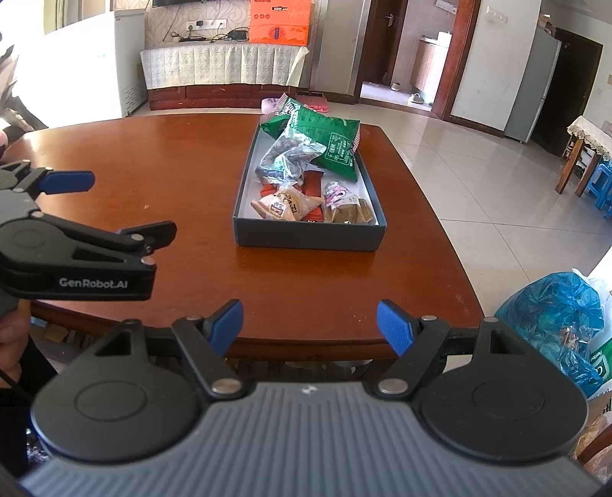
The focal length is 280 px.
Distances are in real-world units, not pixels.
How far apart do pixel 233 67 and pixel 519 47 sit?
9.110 feet

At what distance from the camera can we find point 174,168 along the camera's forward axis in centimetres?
43.8

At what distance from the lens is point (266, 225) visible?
0.310 m

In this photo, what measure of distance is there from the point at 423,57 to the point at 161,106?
297.5cm

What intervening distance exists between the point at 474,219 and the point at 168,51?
2.223m

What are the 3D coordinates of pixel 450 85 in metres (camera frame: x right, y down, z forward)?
(1.342, -1.472, 2.235)

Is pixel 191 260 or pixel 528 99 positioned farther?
pixel 528 99

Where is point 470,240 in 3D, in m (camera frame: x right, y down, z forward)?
(0.715, 0.007, 1.140)

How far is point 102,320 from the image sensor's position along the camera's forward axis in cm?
23.5

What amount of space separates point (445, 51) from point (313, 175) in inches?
121.58

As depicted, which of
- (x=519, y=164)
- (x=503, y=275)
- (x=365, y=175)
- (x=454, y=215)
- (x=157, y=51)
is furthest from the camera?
(x=519, y=164)

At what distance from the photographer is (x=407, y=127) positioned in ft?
6.843

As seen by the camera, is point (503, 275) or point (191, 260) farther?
point (503, 275)

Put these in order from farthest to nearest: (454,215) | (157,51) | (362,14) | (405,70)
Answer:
(405,70)
(362,14)
(157,51)
(454,215)

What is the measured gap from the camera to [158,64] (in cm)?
158.7

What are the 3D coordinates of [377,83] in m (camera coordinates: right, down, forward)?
(0.864, -1.993, 3.247)

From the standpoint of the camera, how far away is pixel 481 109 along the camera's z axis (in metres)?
2.359

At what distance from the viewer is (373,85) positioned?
3.111 m

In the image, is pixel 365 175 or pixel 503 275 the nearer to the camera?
pixel 365 175

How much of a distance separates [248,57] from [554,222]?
2376 mm

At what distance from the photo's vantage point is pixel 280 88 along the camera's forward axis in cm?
185.1

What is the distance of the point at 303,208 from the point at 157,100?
2129 mm

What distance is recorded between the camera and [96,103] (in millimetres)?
1503
